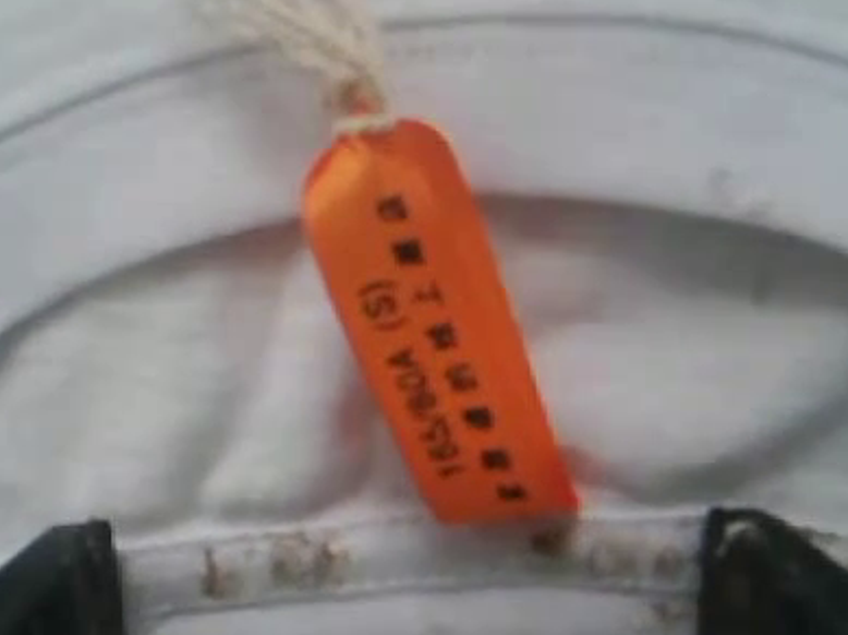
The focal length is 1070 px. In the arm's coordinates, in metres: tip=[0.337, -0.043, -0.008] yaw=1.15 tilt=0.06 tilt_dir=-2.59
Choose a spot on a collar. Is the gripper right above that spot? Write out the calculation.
Collar: pixel (426, 612)
Going straight down, the gripper lands at: (414, 559)
Gap right in the image ≈ 0.001 m
Gap up in the image ≈ -0.007 m
Image right, in the arm's axes = (cos(yaw), sin(yaw)) = (cos(1.15), sin(1.15)) = (0.408, 0.913)
Image up, in the arm's axes = (-sin(yaw), cos(yaw)) = (-0.913, 0.408)
Move = gap right * image right + gap up * image up = 0.001 * (0.408, 0.913) + (-0.007) * (-0.913, 0.408) = (0.007, -0.002) m
Goal = tip + move = (0.337, -0.043) + (0.007, -0.002) = (0.344, -0.045) m
Length of the move = sqrt(0.007^2 + (-0.002)^2) = 0.007 m
Lined up (within 0.02 m)? 0.007 < 0.02, so yes
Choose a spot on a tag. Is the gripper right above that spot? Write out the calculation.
Tag: pixel (434, 326)
Going straight down, the gripper lands at: (414, 559)
Gap right in the image ≈ 0.002 m
Gap up in the image ≈ 0.032 m
Image right, in the arm's axes = (cos(yaw), sin(yaw)) = (cos(1.15), sin(1.15)) = (0.408, 0.913)
Image up, in the arm's axes = (-sin(yaw), cos(yaw)) = (-0.913, 0.408)
Move = gap right * image right + gap up * image up = 0.002 * (0.408, 0.913) + 0.032 * (-0.913, 0.408) = (-0.028, 0.015) m
Goal = tip + move = (0.337, -0.043) + (-0.028, 0.015) = (0.309, -0.028) m
Length of the move = sqrt((-0.028)^2 + 0.015^2) = 0.032 m
Lined up (within 0.02 m)? 0.032 >= 0.02, so no
